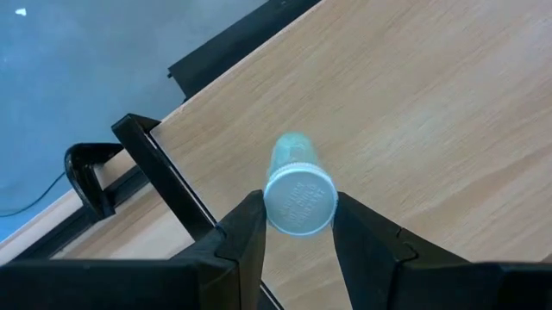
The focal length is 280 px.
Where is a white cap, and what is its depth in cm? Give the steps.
Pixel: (299, 190)
Edge pixels: (264, 199), (337, 199)
Size in pixels = 337 − 264 = 73 px
Actual size ≈ 2.5 cm
Depth = focal length × actual size ÷ size in pixels = 280 × 2.5 ÷ 73 = 9.6 cm
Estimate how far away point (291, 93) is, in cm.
15.9
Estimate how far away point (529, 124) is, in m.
0.159
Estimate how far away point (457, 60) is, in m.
0.159
